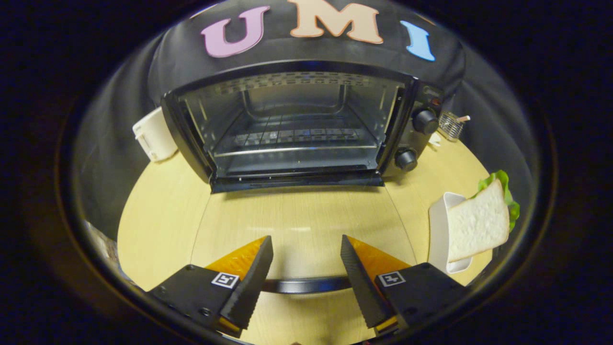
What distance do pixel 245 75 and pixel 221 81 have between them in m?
0.026

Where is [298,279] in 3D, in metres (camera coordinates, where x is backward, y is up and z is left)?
(-0.145, -0.132, 0.014)

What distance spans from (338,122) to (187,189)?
0.352 metres

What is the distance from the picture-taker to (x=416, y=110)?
0.136 m

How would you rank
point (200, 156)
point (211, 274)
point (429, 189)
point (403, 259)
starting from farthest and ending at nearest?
point (429, 189) > point (200, 156) > point (403, 259) > point (211, 274)

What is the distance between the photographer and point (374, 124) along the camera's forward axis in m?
0.206

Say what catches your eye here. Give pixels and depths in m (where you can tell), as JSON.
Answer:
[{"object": "small wire basket", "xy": [450, 125]}, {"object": "white dish", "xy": [438, 225], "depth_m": 0.161}, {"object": "glass door", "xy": [302, 215]}, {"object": "black toaster oven", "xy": [307, 129], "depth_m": 0.287}]

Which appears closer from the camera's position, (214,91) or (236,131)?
(214,91)

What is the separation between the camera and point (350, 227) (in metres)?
0.195

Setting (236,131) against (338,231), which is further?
(236,131)

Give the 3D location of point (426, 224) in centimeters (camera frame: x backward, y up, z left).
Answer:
(-18.6, -8.2, -18.3)

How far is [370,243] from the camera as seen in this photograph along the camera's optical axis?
175 mm

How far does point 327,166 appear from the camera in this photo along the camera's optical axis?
0.230 m

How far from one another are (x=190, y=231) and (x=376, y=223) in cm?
28.1

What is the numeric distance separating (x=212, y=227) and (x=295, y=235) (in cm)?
12.7

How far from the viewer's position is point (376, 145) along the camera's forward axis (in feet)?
0.677

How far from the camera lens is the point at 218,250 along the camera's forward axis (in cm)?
16.4

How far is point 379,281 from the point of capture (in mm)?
62
